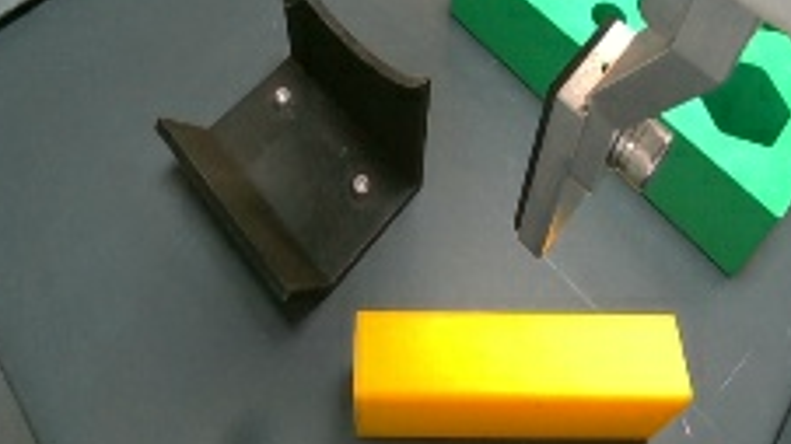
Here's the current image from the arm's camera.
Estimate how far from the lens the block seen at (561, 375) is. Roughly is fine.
It's 0.24m away.
